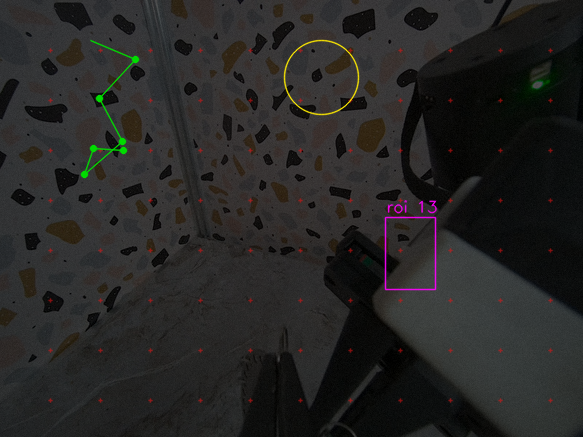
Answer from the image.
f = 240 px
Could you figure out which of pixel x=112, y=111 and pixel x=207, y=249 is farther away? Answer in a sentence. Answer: Pixel x=207, y=249, it's more distant.
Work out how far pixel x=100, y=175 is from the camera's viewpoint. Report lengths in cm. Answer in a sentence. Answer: It's 48.8 cm away.
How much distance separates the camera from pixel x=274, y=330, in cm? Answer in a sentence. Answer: It's roughly 47.5 cm from the lens.
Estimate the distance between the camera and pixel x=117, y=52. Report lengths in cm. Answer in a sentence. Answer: I'd say 49.7 cm.
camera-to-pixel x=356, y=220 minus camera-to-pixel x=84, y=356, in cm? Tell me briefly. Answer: Roughly 21.3 cm farther from the camera.
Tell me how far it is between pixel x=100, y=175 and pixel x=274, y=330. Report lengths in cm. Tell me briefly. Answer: About 46.9 cm apart.
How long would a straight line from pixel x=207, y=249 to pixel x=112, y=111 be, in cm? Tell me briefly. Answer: Best guess: 38.0 cm.
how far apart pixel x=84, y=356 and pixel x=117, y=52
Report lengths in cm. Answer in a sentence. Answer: That's roughly 56.9 cm.
